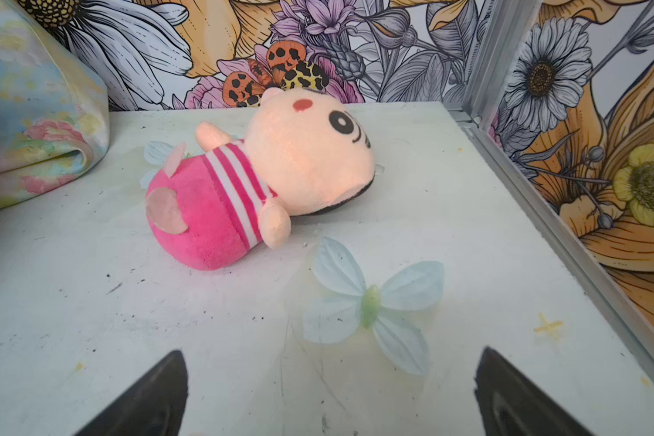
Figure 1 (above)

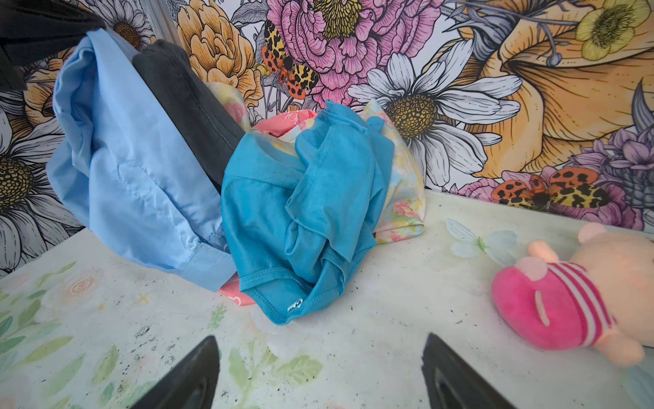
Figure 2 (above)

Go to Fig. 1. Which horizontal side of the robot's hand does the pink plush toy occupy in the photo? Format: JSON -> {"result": "left"}
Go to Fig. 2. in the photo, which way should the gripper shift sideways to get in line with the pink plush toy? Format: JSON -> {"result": "right"}
